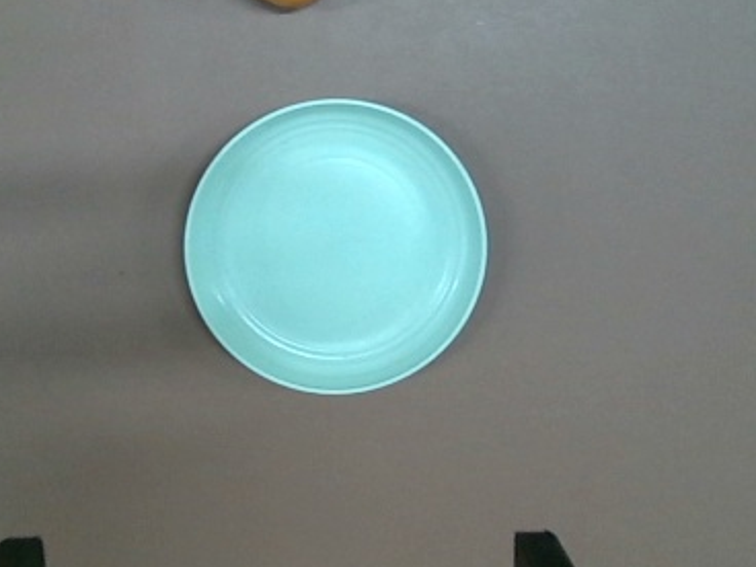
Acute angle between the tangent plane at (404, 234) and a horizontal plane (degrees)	2 deg
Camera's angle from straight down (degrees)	15 deg
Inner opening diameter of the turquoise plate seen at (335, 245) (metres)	0.18 m
